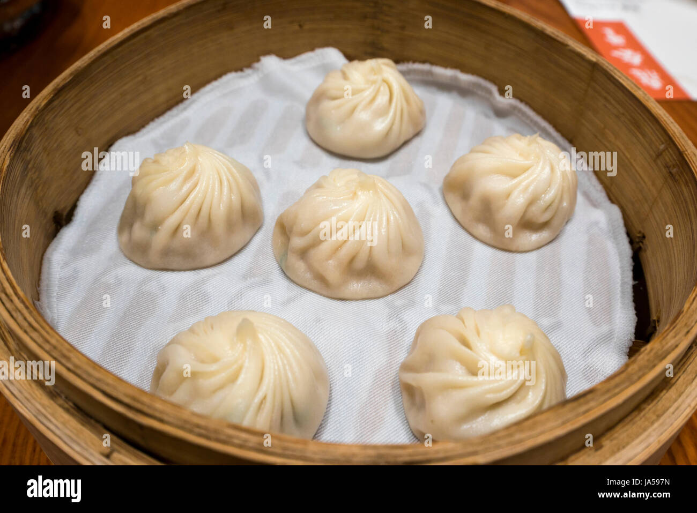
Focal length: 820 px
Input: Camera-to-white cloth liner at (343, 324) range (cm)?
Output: Approx. 26.4 centimeters
